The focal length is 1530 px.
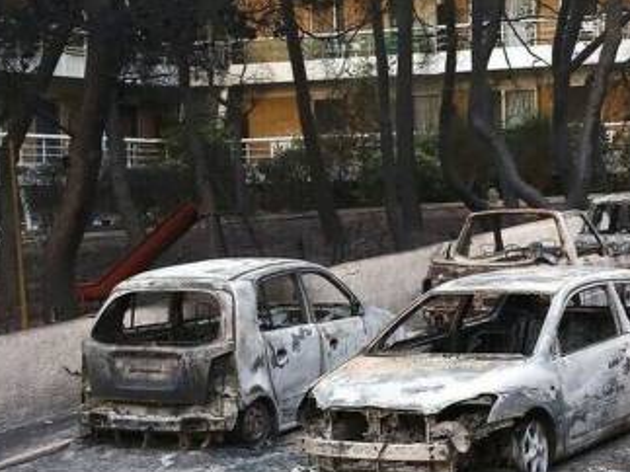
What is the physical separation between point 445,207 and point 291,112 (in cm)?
1388

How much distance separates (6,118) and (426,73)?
2340cm

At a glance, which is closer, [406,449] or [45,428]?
[406,449]

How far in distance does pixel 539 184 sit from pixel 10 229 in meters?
21.3

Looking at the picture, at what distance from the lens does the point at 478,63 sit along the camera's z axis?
2783 cm

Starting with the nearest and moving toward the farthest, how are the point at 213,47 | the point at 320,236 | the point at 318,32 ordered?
the point at 213,47
the point at 320,236
the point at 318,32

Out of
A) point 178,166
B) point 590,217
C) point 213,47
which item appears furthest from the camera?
point 178,166

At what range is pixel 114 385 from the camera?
12.7 m

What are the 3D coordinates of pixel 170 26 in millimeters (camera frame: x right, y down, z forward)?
(-1892, -2759, 20512)

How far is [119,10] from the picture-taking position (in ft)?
65.5

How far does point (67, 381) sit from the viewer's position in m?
15.0

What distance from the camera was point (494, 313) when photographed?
12428mm

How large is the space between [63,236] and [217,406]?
28.6 ft

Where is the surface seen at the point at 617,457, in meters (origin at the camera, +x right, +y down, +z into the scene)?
(2.29, 1.68, 11.43)

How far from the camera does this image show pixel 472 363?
10943 mm

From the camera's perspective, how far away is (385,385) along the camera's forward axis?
35.3 ft

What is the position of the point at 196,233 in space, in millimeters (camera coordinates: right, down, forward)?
(-2563, -58, 33449)

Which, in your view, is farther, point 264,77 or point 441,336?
point 264,77

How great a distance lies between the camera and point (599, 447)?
11724mm

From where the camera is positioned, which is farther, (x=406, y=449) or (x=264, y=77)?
(x=264, y=77)

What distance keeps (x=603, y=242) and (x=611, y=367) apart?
8644 mm

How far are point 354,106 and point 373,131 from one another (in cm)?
91

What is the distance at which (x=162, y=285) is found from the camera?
41.8ft
